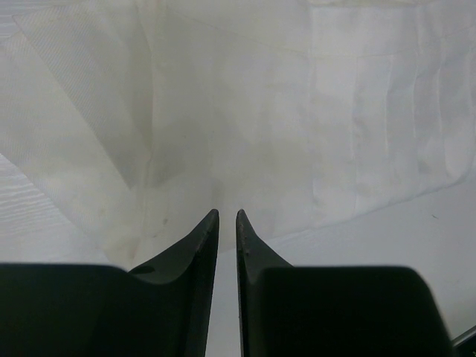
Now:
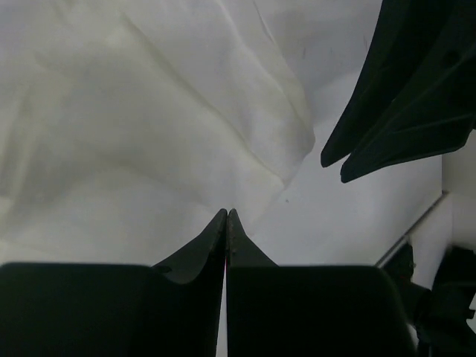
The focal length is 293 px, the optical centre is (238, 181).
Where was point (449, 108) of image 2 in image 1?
out of view
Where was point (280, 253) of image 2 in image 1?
hidden
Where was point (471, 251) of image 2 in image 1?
out of view
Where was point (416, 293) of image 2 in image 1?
out of view
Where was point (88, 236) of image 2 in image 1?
hidden
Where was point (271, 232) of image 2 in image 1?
hidden
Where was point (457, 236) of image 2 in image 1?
out of view
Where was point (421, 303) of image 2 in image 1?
out of view
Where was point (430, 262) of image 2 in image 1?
out of view
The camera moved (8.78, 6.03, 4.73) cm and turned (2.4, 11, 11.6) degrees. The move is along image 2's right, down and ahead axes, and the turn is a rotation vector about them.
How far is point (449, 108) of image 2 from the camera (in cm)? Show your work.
In image 1: out of view, so can't triangulate
Estimated depth ≈ 15.7 cm
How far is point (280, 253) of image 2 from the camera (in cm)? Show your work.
In image 1: hidden, so can't triangulate
Estimated depth ≈ 33.1 cm
